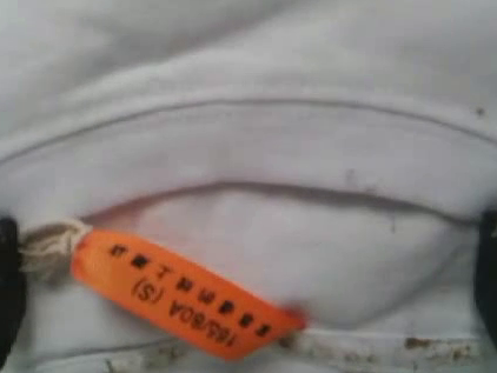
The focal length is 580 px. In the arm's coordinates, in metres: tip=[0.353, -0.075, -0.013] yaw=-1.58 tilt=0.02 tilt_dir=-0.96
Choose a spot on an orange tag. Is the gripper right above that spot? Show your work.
Orange tag: pixel (179, 293)
Spot straight below the gripper: (249, 255)
Offset right in the picture ≈ -0.014 m
Offset up in the picture ≈ -0.001 m
Picture right, in the arm's axes = (cos(yaw), sin(yaw)) = (cos(-1.58), sin(-1.58)) = (-0.009, -1.000)
Picture up, in the arm's axes = (-sin(yaw), cos(yaw)) = (1.000, -0.009)
Move = offset right * picture right + offset up * picture up = -0.014 * (-0.009, -1.000) + (-0.001) * (1.000, -0.009) = (-0.001, 0.014) m
New position = tip + move = (0.353, -0.075) + (-0.001, 0.014) = (0.352, -0.061) m
Length of the move = sqrt((-0.001)^2 + 0.014^2) = 0.014 m
Lined up (within 0.02 m)? 0.014 < 0.02, so yes
